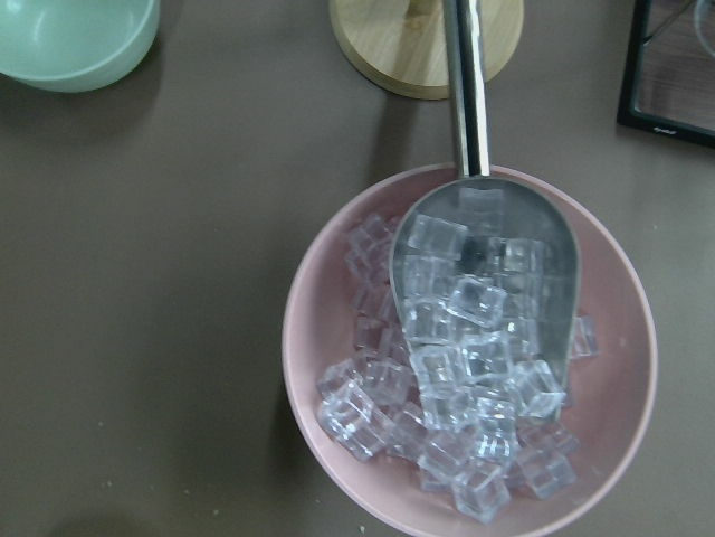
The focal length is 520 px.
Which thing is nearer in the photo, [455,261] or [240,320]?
[455,261]

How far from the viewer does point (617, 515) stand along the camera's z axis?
36.1cm

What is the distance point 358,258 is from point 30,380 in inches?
10.20

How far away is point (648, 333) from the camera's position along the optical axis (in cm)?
26.5

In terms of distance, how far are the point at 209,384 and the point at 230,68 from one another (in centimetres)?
24.4

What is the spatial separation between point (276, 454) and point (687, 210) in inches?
14.17

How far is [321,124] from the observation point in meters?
0.402

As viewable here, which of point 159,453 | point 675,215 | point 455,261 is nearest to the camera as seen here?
point 455,261

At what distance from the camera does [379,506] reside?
0.805 ft

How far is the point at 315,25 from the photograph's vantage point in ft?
1.363

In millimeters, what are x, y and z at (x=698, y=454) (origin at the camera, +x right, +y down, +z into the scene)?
(246, 135, 369)

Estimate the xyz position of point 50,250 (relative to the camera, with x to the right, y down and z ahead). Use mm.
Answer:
(-228, -12, 382)

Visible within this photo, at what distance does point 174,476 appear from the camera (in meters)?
0.360

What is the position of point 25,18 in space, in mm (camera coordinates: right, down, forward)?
(-263, -196, 405)

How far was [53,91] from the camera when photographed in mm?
385

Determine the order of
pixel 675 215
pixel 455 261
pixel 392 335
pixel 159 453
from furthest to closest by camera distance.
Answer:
1. pixel 675 215
2. pixel 159 453
3. pixel 392 335
4. pixel 455 261

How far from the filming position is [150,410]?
0.366 metres

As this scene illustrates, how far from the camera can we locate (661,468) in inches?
14.45

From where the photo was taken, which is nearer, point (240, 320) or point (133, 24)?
point (240, 320)

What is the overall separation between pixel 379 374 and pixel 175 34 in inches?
12.47

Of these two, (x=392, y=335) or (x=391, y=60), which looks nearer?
(x=392, y=335)

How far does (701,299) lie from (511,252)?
0.705 feet

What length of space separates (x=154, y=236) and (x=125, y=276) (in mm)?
36
